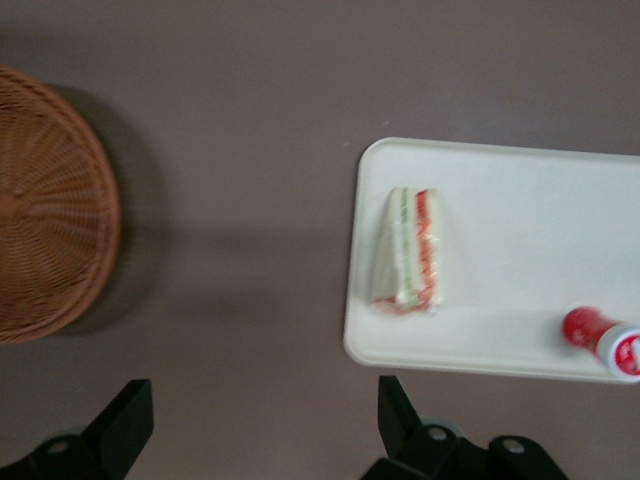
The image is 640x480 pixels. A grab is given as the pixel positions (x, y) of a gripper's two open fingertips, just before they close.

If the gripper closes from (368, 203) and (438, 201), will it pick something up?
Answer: No

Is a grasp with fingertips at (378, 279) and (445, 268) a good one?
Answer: Yes

